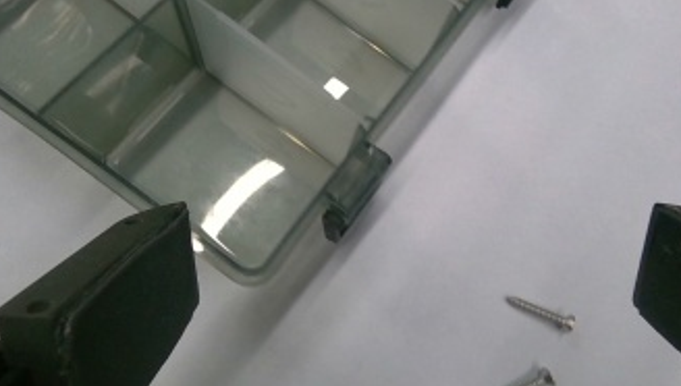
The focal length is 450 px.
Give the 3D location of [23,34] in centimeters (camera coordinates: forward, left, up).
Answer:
(15.8, 10.5, 5.3)

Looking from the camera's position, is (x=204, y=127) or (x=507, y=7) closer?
(x=204, y=127)

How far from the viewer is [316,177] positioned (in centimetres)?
15.8

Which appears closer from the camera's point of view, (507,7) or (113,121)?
(113,121)

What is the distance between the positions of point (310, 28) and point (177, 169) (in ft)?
0.235

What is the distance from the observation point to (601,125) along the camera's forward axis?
18.2 cm

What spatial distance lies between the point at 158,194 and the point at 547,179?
0.142 meters

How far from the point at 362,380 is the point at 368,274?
0.114 feet

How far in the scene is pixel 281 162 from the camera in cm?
15.8

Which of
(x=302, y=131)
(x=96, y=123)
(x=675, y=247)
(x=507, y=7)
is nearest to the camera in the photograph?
(x=675, y=247)

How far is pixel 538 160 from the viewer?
17.4 centimetres

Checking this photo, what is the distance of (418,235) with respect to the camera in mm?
160

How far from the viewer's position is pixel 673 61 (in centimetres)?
19.6

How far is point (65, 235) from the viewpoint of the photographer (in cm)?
14.4

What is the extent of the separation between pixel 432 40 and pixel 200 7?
0.074 metres

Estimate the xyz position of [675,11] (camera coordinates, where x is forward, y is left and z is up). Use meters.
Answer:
(0.203, -0.156, 0.085)

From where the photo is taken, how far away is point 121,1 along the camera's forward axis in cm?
15.9

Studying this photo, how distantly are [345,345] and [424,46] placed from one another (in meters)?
0.106

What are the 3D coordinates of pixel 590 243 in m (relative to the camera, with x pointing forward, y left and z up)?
(0.168, -0.097, -0.020)

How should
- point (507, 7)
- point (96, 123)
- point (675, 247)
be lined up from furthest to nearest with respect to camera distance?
point (507, 7)
point (96, 123)
point (675, 247)

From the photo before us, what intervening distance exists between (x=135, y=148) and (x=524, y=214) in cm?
14.0

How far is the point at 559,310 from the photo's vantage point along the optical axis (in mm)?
160
